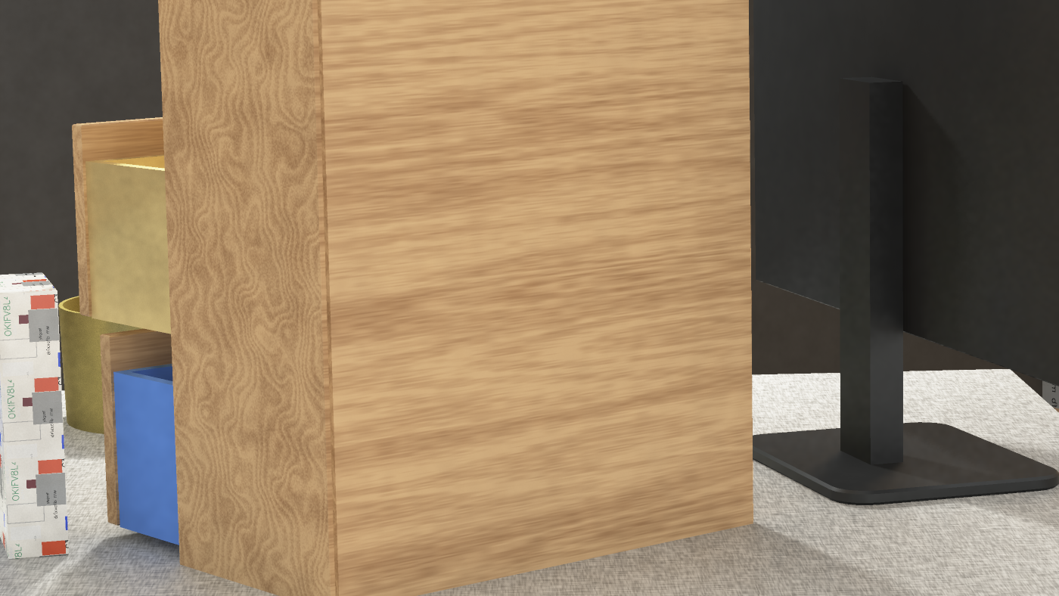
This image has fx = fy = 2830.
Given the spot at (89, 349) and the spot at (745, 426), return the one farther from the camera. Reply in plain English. The spot at (89, 349), I'd say.
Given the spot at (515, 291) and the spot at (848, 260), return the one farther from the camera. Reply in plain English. The spot at (848, 260), I'd say.
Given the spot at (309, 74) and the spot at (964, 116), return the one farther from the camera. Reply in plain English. The spot at (964, 116), I'd say.
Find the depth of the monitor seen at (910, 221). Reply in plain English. Roughly 197 centimetres.
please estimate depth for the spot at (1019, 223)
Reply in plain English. About 181 centimetres.
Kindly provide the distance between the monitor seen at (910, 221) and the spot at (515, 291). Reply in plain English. Approximately 38 centimetres.
